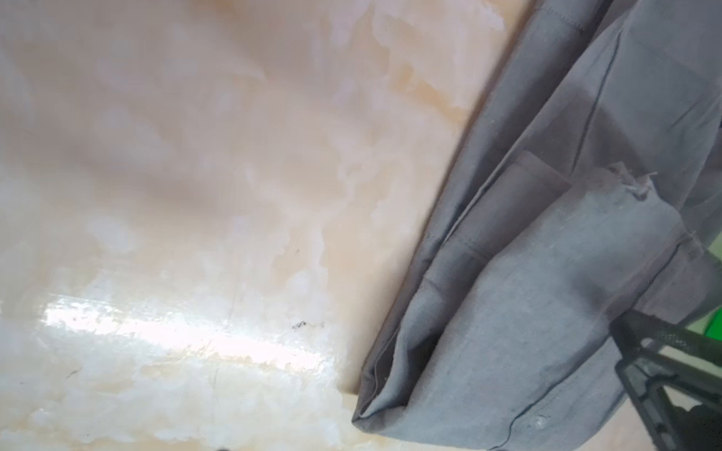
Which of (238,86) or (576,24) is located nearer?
(238,86)

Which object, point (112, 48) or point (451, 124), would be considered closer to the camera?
point (112, 48)

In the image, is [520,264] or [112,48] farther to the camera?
[520,264]

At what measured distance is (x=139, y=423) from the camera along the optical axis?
0.158 m

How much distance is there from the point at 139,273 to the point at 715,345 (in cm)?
25.8

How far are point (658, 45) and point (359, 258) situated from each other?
0.623 ft

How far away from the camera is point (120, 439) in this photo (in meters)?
0.155

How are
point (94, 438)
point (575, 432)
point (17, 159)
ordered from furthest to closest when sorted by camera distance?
point (575, 432) > point (94, 438) > point (17, 159)

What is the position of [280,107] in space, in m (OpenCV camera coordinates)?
(-0.032, -0.043, 0.151)

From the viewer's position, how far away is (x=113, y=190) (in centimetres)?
13.3

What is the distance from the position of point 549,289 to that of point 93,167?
205mm

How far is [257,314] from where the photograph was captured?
0.555 ft

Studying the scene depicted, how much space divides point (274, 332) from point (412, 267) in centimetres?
7.9

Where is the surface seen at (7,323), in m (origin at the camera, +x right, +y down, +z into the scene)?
(-0.127, 0.033, 0.128)

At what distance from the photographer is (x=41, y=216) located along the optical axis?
0.126 meters

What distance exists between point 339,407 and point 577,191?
0.164m

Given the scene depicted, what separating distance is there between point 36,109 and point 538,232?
0.197 m

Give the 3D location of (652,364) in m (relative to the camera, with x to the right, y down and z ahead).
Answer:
(0.123, 0.055, 0.150)

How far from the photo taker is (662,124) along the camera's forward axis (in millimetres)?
213

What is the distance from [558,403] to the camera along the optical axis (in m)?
0.237

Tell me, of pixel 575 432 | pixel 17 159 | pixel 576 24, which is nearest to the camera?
pixel 17 159

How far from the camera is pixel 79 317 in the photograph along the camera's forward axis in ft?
0.451

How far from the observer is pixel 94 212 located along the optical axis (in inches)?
5.20
